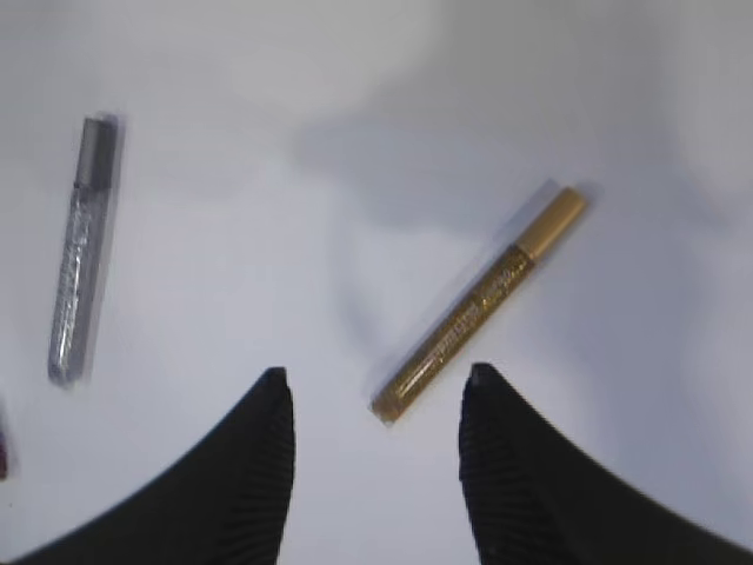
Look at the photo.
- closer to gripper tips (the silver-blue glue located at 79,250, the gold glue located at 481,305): the gold glue
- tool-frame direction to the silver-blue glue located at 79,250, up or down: down
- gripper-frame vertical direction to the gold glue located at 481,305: down
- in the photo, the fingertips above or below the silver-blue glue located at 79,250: below
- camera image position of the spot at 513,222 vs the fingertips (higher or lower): higher
